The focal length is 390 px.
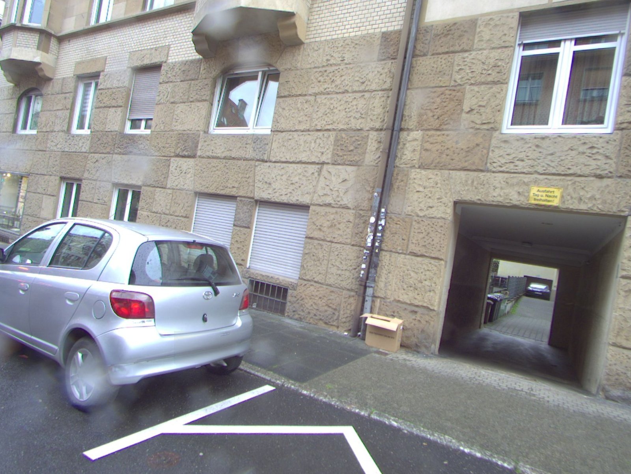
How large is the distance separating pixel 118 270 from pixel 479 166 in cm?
511

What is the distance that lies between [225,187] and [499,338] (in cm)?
981

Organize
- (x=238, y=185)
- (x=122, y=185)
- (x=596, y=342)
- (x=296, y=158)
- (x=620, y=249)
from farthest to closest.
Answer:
(x=122, y=185), (x=238, y=185), (x=296, y=158), (x=596, y=342), (x=620, y=249)

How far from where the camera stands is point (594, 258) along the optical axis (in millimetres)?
8655

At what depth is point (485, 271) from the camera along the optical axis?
13541 millimetres

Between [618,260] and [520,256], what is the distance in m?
9.11

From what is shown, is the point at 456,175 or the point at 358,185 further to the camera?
the point at 358,185

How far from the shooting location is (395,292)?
251 inches

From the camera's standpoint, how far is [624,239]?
201 inches

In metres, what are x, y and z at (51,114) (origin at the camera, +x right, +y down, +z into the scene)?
(-8.83, -3.94, 13.32)

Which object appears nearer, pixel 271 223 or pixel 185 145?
pixel 271 223

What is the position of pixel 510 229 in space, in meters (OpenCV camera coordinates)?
(4.23, -0.15, 8.33)

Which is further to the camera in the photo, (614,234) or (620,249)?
(614,234)

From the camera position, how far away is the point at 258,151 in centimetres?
830

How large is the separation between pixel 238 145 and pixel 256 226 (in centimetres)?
180

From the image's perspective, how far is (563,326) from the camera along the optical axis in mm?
12827

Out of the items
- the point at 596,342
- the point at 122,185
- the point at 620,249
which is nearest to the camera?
the point at 620,249

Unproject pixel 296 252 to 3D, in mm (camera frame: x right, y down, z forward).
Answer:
(-370, 292, 7676)

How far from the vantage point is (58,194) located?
12.7 meters

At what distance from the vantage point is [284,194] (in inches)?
307

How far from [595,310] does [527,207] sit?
2961 millimetres

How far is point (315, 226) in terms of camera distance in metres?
7.34

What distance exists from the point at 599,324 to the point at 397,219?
3624 mm
